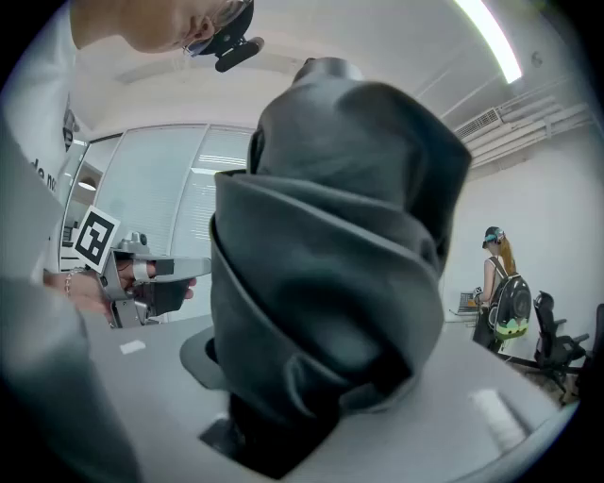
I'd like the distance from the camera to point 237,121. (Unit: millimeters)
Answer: It's 1094 mm away.
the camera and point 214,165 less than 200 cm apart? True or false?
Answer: true
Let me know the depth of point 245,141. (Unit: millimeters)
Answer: It's roughly 1151 mm from the lens.
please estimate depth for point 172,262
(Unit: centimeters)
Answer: Its depth is about 13.2 cm.
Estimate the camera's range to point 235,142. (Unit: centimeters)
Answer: Maybe 112.4 cm.
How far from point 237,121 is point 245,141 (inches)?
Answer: About 10.4 in apart.
